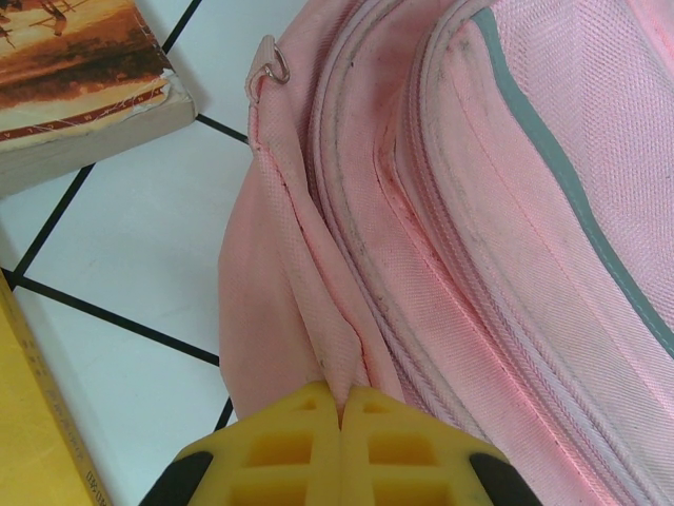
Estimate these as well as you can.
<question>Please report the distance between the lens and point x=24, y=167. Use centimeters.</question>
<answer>Around 16.3 centimeters</answer>
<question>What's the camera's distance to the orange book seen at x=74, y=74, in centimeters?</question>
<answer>Around 16.8 centimeters</answer>
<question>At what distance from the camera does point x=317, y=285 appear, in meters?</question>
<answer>Around 0.092 meters</answer>
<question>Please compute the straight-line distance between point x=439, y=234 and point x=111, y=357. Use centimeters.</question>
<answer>Around 13.9 centimeters</answer>
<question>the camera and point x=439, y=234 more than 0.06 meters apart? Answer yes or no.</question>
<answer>Yes</answer>
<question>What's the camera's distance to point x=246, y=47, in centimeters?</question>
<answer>Around 21.5 centimeters</answer>
